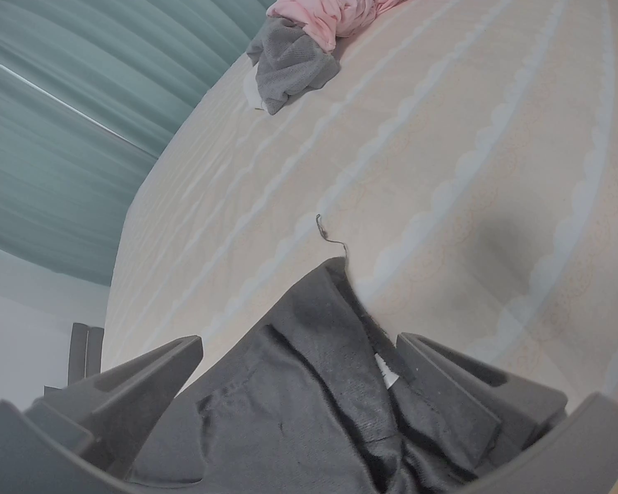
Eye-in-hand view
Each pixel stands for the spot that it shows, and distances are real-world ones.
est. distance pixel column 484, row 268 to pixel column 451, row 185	57 millimetres
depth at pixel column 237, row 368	168 millimetres
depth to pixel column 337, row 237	164 millimetres
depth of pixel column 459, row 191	121 millimetres
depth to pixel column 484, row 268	102 millimetres
